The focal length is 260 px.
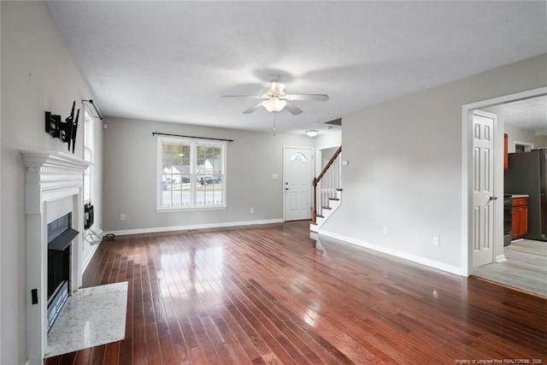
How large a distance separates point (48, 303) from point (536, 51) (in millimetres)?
5149

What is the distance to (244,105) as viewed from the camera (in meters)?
4.66

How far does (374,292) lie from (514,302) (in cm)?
134

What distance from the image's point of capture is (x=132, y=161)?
5.73 metres

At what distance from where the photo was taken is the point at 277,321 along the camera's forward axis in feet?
7.48

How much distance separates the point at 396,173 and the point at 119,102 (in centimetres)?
482

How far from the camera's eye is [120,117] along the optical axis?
560 cm

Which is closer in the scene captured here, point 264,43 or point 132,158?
point 264,43

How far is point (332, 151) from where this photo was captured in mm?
8711

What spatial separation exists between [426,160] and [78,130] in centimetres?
466

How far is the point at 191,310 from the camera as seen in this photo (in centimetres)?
248

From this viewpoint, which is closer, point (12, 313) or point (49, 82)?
point (12, 313)

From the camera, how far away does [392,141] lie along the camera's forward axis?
14.3ft

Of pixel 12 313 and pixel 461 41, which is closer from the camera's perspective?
pixel 12 313

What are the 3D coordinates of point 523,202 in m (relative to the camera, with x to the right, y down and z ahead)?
(5.08, 0.40, 5.32)

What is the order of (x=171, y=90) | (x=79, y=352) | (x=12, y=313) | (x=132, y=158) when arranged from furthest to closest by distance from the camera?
1. (x=132, y=158)
2. (x=171, y=90)
3. (x=79, y=352)
4. (x=12, y=313)

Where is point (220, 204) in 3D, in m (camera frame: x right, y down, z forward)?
(-1.38, 0.57, 6.74)

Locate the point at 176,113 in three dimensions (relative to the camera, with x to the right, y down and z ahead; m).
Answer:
(-1.94, -1.39, 5.24)

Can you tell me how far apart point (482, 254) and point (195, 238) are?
16.1 feet

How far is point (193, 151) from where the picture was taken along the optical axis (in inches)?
251

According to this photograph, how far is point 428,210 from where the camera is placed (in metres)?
3.82

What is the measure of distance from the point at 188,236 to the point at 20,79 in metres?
4.41

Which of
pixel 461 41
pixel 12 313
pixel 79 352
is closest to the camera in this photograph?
pixel 12 313
